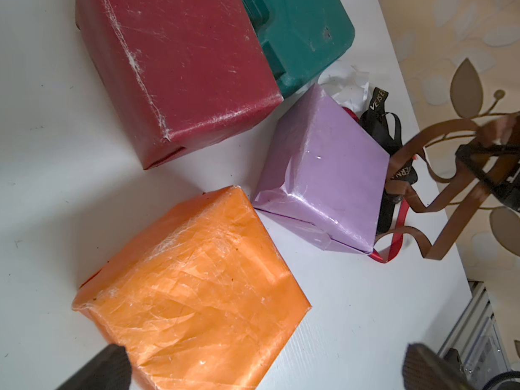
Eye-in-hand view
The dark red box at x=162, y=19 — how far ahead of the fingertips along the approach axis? 19.5 centimetres
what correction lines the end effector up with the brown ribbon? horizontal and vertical right by 28.7 centimetres, up by 0.5 centimetres
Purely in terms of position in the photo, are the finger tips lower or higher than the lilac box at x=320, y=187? lower
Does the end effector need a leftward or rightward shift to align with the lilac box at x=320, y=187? right
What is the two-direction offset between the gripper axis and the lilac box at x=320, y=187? right by 5.4 centimetres, down by 3.2 centimetres
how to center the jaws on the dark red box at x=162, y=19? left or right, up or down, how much left by 8.2 centimetres, up by 10.6 centimetres
